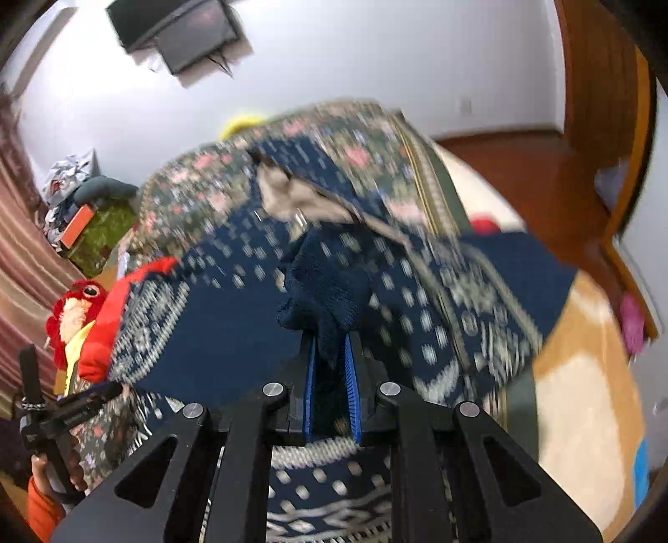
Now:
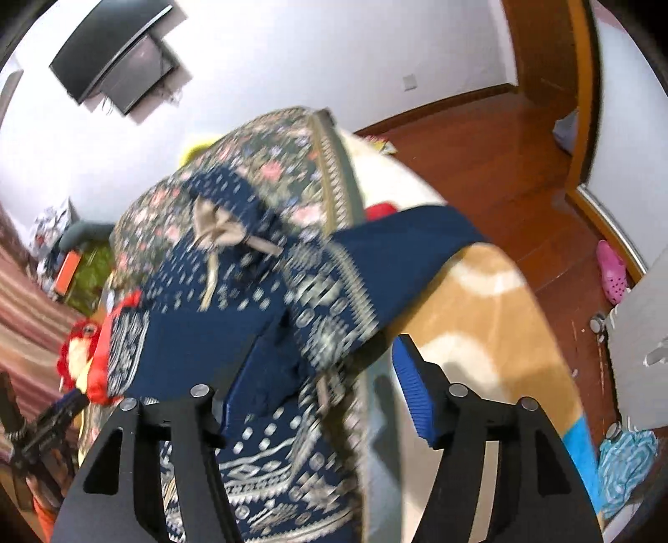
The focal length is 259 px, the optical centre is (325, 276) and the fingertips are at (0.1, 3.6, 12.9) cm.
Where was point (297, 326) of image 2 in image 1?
[466, 333]
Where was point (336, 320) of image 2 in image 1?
[505, 331]
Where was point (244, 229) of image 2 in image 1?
[352, 208]
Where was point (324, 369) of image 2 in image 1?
[505, 383]
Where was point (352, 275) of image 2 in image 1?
[501, 283]
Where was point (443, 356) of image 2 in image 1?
[576, 375]
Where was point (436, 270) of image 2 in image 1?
[566, 294]
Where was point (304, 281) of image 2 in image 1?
[458, 281]
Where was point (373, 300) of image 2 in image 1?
[531, 314]
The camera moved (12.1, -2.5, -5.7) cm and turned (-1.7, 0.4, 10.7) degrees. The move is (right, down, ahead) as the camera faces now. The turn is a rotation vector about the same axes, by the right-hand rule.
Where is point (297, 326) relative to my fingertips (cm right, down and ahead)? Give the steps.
In image 1: (466, 333)
Lens distortion: too large to triangulate
Estimated depth ≈ 21.4 cm
Right of the camera = (x - centre x) * depth / focal length = (297 - 325) * 21.4 / 259 = -2.3 cm
Down from the camera = (y - centre y) * depth / focal length = (326 - 276) * 21.4 / 259 = 4.1 cm
Offset = (right, down, depth) - fingertips = (-2.3, 4.1, 21.4) - (0.1, 3.6, 12.9) = (-2.4, 0.5, 8.5) cm
Between the fingers? no
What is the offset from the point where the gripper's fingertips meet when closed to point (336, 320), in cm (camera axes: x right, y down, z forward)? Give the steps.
In image 1: (505, 331)
Lens distortion: too large to triangulate
Estimated depth ≈ 20.5 cm
Right of the camera = (x - centre x) * depth / focal length = (336 - 325) * 20.5 / 259 = 0.9 cm
Down from the camera = (y - centre y) * depth / focal length = (320 - 276) * 20.5 / 259 = 3.5 cm
Offset = (right, down, depth) - fingertips = (0.9, 3.5, 20.5) - (0.1, 3.6, 12.9) = (0.8, -0.1, 7.6) cm
Between the fingers? no
